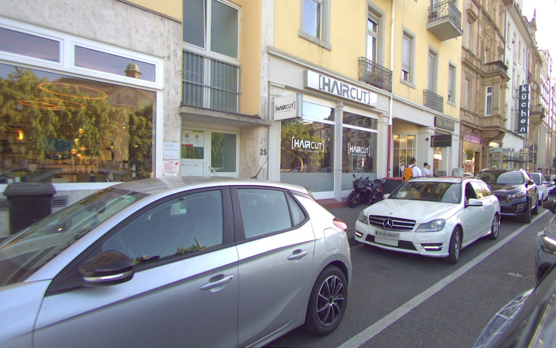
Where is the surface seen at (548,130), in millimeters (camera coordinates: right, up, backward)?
(43370, 6155, -45496)

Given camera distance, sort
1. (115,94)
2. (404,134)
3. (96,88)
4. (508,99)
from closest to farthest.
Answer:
(96,88), (115,94), (404,134), (508,99)

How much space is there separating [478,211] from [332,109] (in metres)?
5.89

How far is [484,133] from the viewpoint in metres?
21.2

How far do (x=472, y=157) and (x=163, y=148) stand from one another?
68.1ft

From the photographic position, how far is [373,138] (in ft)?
39.7

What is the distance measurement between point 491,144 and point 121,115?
25.8 meters

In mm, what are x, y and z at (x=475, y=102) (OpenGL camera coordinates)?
(13847, 4546, -19830)

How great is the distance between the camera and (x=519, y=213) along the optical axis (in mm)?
8650

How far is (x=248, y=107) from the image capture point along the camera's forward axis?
8006mm

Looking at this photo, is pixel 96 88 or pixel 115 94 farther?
pixel 115 94

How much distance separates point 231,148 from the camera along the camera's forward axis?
8732 mm

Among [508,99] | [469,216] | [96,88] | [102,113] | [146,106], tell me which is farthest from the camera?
[508,99]

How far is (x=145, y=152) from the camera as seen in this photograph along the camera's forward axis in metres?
7.16

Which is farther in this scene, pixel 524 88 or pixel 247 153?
pixel 524 88

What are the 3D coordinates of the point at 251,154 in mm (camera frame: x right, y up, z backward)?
(-630, 425, -7952)

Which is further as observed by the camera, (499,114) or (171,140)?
(499,114)

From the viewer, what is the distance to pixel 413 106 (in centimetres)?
1370

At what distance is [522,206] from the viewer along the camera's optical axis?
8.61 m

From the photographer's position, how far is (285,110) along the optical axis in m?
7.67

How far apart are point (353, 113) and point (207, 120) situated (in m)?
7.50

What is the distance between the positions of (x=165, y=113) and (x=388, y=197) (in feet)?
16.8

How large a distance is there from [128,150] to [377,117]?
9.59 metres
